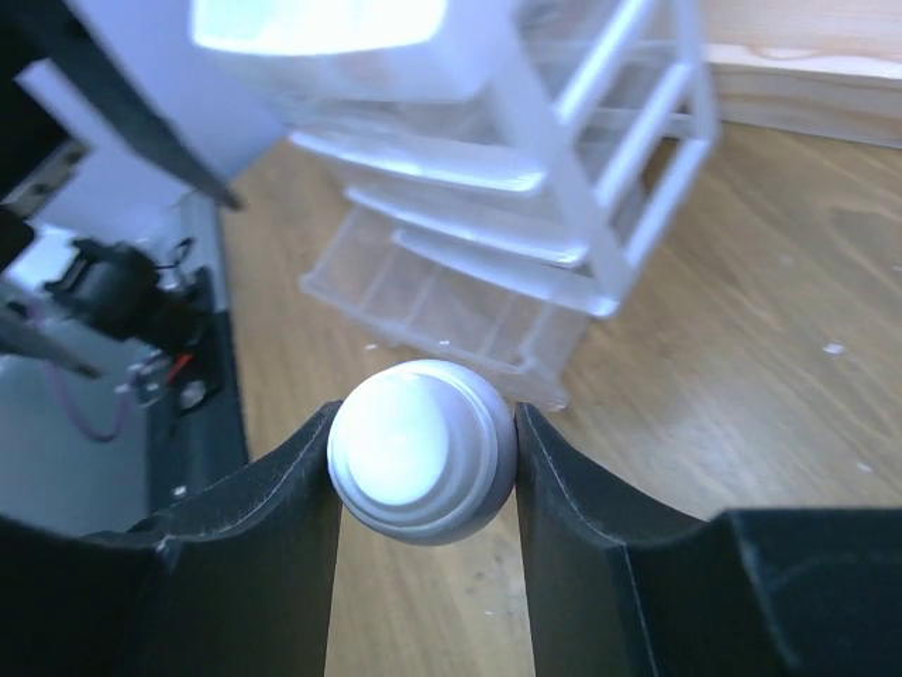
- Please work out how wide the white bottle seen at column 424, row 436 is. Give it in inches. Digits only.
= 1.5
